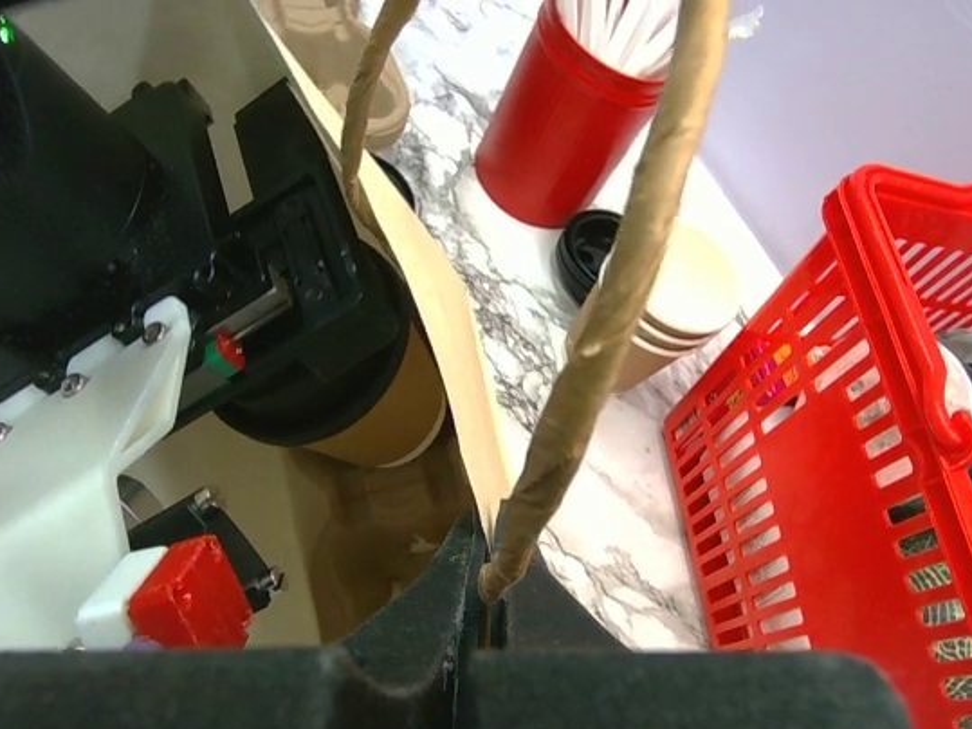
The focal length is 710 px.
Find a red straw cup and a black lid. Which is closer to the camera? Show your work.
Red straw cup: pixel (568, 116), depth ≈ 49.0 cm
Black lid: pixel (585, 244), depth ≈ 56.9 cm
Compare the depths: 49.0 < 56.9
Answer: red straw cup
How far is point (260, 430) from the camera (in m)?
0.262
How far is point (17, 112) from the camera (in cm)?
12.6
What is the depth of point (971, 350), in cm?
45.5
